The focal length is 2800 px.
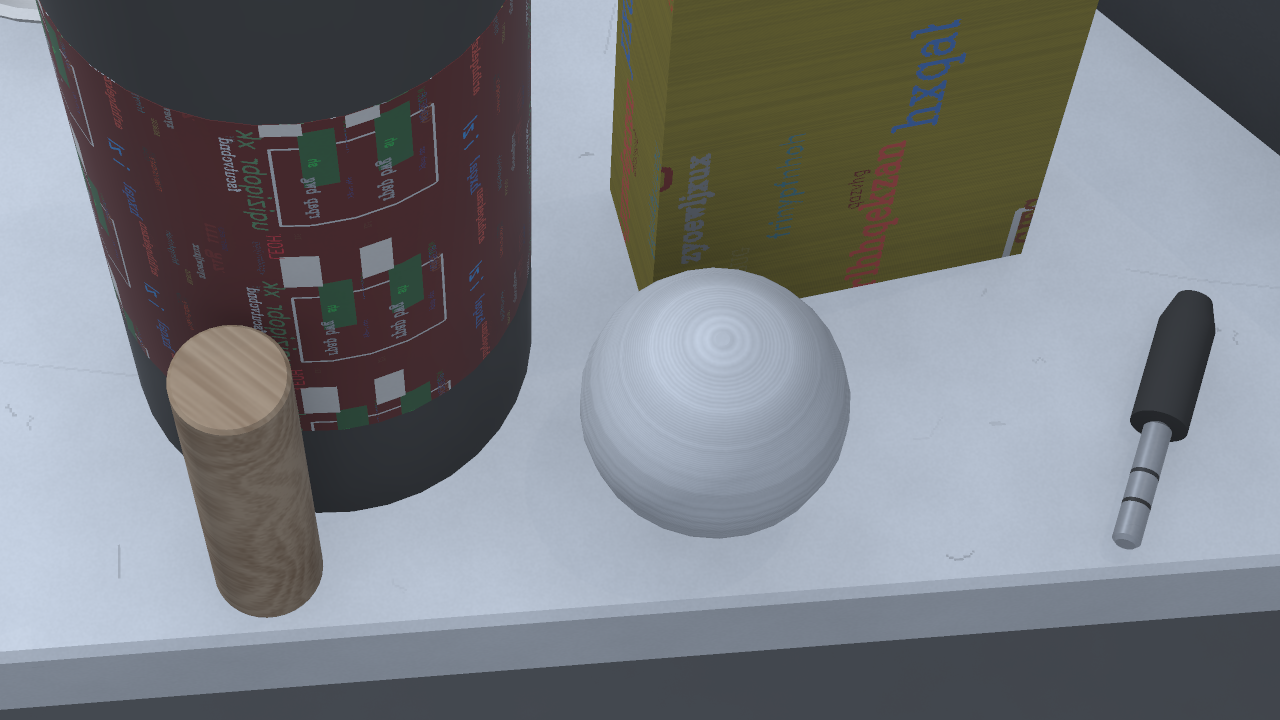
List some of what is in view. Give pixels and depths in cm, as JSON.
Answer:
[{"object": "cylinder", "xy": [247, 468], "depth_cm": 52.8}, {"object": "ball", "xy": [715, 403], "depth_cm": 56.0}]

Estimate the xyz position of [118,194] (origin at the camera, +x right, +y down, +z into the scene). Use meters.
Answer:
(-0.095, -0.030, 0.511)

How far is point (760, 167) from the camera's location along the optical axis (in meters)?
0.577

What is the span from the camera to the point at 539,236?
25.15 inches

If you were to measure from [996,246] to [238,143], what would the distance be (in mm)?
219

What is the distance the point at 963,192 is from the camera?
23.91 inches

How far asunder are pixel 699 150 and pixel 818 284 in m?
0.074

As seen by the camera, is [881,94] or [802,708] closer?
[881,94]

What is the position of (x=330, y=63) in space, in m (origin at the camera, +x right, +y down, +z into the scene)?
(-0.050, -0.048, 0.455)

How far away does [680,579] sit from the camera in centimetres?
60.0

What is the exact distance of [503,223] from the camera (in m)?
0.543

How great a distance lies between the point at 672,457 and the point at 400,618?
74 mm

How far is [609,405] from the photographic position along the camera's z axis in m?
0.570

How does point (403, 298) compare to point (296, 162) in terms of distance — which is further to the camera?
point (403, 298)

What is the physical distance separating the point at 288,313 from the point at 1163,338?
0.670 ft

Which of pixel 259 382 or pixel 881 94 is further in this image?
pixel 881 94

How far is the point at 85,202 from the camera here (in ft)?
2.097

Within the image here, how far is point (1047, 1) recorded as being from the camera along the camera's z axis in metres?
0.547
